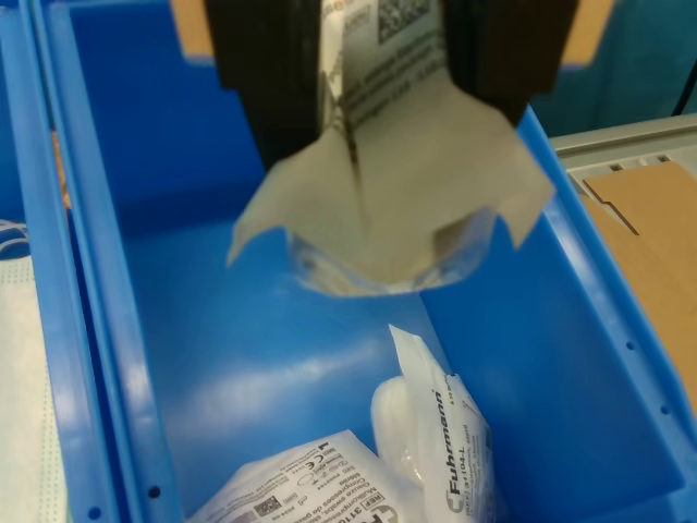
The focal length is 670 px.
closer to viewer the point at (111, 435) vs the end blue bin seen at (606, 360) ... the point at (111, 435)
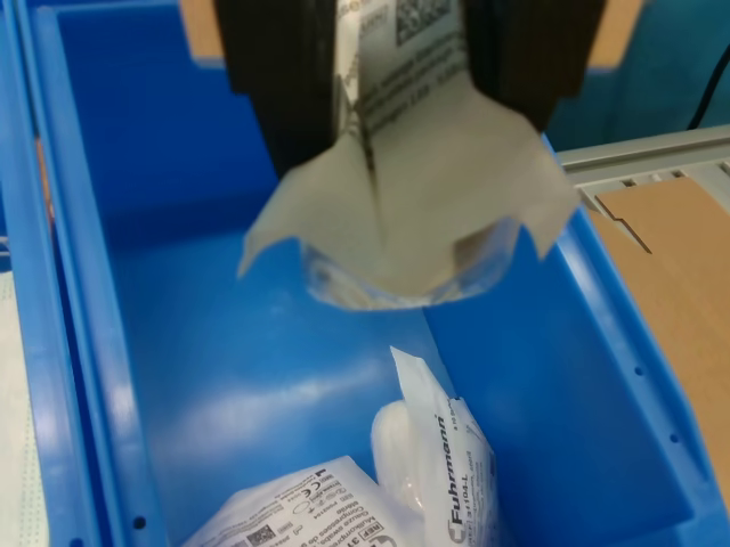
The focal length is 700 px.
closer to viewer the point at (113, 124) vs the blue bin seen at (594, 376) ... the blue bin seen at (594, 376)
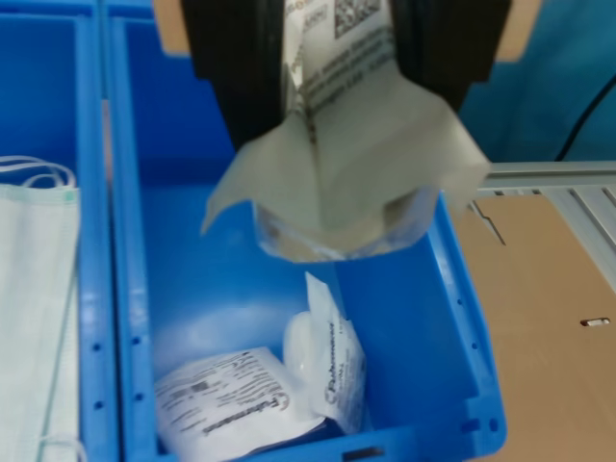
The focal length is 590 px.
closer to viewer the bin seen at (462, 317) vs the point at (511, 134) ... the bin seen at (462, 317)
